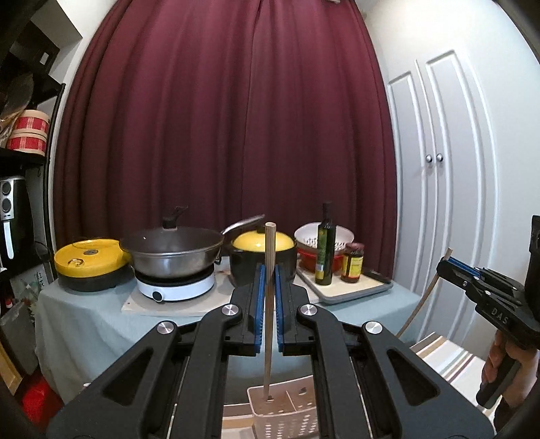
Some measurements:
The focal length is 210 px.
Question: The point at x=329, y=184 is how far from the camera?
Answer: 98.7 centimetres

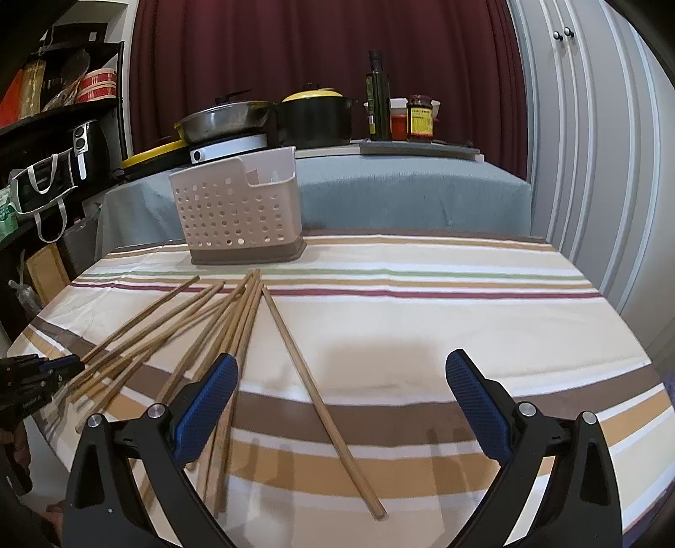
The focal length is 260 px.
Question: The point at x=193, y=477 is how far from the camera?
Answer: 10.5 centimetres

